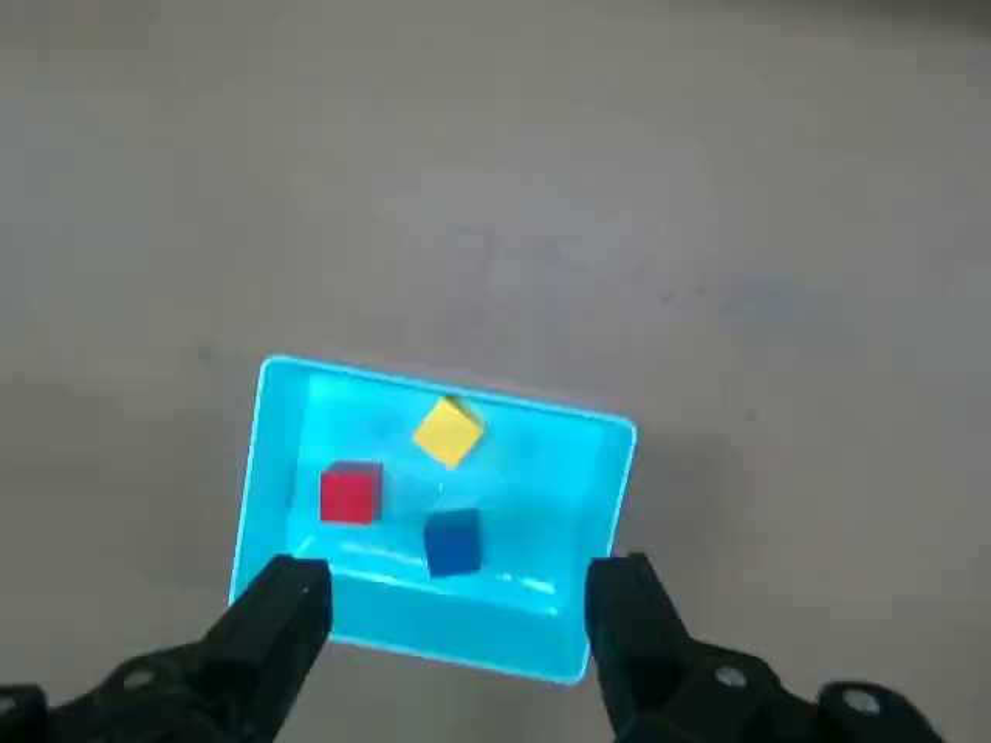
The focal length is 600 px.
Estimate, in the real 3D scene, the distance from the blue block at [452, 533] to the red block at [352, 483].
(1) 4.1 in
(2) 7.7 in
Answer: 1
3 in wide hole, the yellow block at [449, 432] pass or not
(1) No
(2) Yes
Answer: 2
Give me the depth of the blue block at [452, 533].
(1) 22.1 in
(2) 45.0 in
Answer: 1
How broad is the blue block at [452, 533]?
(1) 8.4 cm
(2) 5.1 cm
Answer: 2
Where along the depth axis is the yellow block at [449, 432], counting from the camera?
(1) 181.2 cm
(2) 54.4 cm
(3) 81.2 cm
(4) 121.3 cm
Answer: 2
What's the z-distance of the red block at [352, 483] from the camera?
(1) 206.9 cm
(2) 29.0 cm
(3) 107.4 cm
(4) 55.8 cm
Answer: 4
